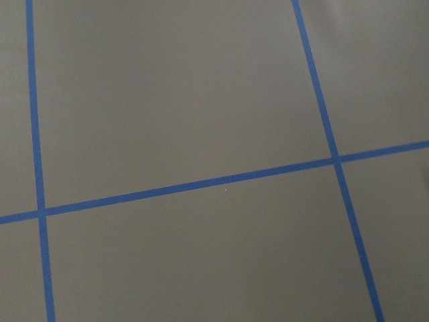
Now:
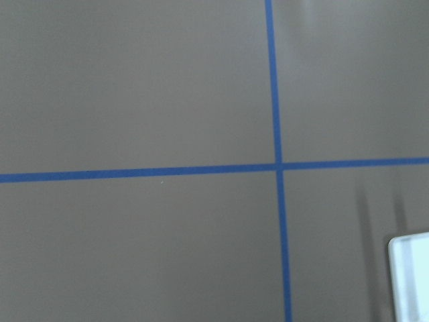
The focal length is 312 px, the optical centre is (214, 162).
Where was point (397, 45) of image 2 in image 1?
out of view
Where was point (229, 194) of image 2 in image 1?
[291, 193]
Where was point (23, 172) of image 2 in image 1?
[104, 197]
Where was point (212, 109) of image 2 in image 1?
[262, 115]
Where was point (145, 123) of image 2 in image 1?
[203, 139]
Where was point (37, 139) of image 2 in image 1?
[113, 167]
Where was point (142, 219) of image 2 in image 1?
[213, 227]
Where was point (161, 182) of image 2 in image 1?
[225, 189]
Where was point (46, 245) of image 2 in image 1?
[132, 260]
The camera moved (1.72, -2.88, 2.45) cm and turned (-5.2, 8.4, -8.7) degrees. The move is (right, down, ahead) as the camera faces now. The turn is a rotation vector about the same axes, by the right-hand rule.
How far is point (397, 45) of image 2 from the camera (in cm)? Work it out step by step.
Same point in image 1: out of view, so can't triangulate
Depth ≈ 48.0 cm
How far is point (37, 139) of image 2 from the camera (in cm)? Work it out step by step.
Same point in image 1: (113, 167)
Lens distortion: small
With the camera's turn undone = (113, 167) rotated by (5.2, -8.4, 8.7) degrees = (62, 118)
Shift in x = 62 - 37 = 25 px
Pixels from centre = 62 - 214 = -152 px
Depth = (focal length × move right - pixels from centre × move ahead) / shift = (312 × 1.72 - (-152) × 2.45) / 25 = (536.64 - (-372.4)) / 25 = 909.04 / 25 = 36.4 cm
